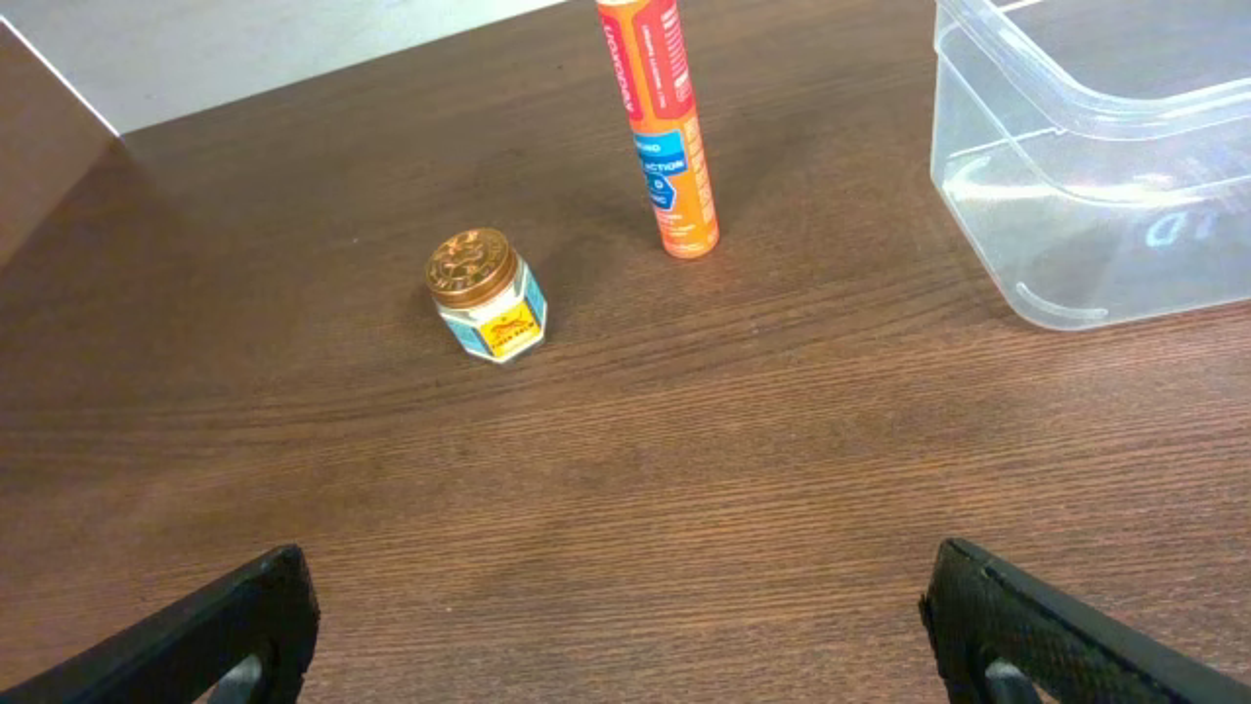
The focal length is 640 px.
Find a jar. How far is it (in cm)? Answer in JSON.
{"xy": [485, 294], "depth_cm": 26.3}
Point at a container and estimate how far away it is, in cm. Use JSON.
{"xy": [1095, 186], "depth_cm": 18.0}
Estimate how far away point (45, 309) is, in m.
0.443
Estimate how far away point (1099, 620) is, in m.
0.068
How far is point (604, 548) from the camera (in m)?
0.227
